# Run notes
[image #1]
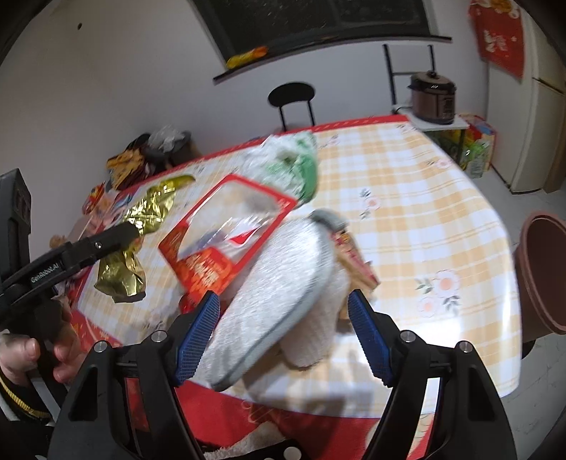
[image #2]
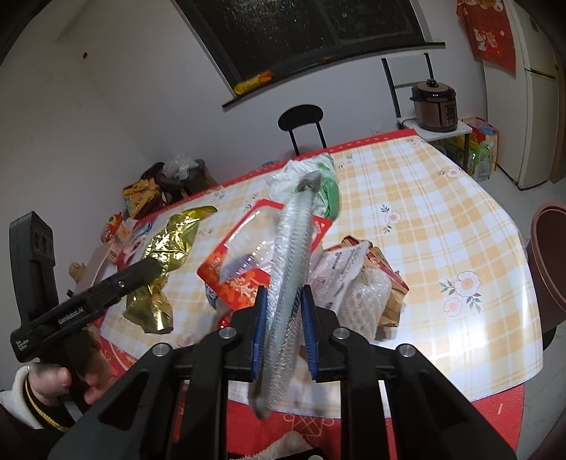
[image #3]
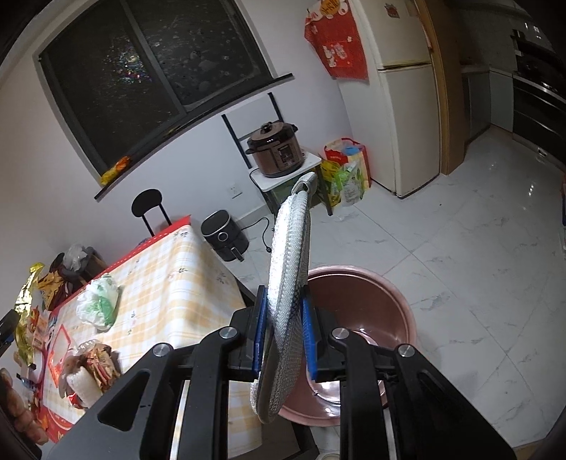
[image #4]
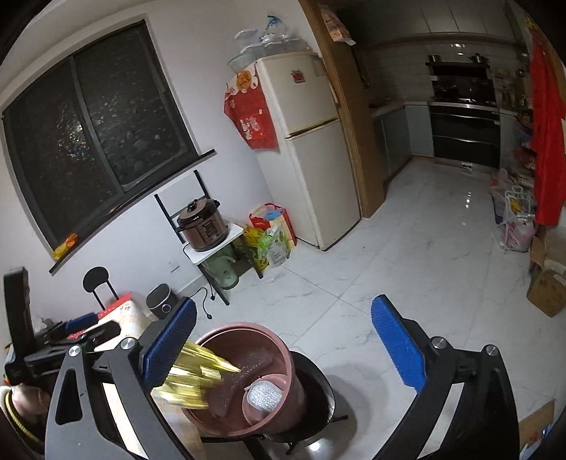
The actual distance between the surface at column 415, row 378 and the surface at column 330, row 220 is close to 1509 mm.
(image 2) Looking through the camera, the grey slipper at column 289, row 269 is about 107 mm away.
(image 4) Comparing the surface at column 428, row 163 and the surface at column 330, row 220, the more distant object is the surface at column 428, row 163.
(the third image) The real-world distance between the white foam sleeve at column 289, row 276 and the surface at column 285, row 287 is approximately 6 mm.
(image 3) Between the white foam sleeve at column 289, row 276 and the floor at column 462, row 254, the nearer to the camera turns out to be the white foam sleeve.
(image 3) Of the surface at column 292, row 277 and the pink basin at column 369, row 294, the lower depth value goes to the surface at column 292, row 277.
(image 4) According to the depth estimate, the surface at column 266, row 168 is 1574 mm from the camera.
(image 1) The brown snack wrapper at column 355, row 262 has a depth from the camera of 225 mm.
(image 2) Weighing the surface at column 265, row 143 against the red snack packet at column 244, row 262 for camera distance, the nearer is the red snack packet at column 244, row 262.
